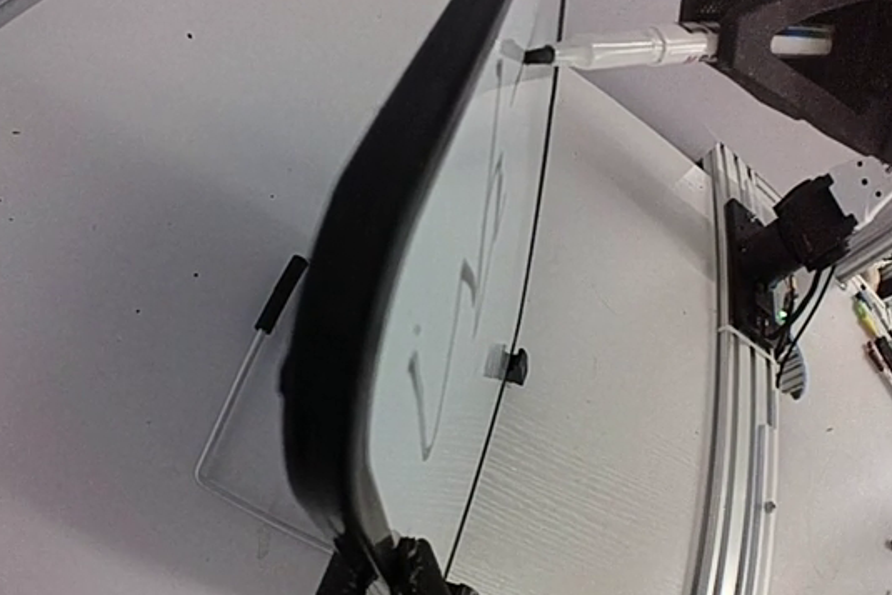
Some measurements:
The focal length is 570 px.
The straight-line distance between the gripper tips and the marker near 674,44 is one hundred twenty-one millimetres.
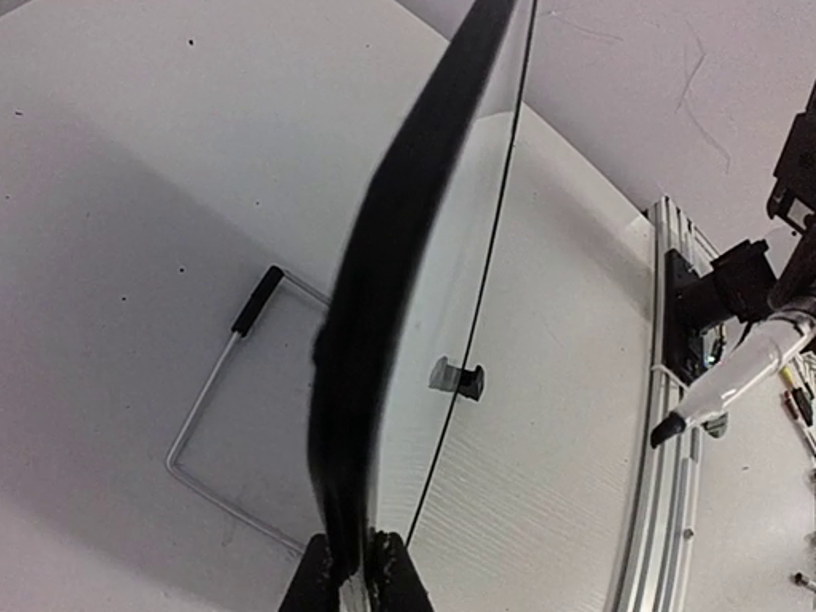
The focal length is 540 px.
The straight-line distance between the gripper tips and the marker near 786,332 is ninety-two millimetres.
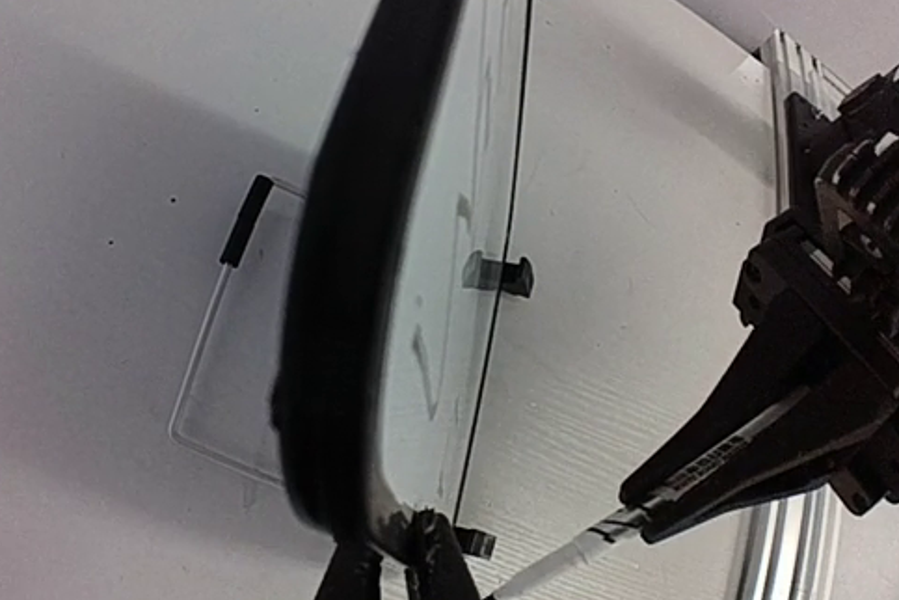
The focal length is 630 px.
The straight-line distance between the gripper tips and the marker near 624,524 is one hundred five millimetres.
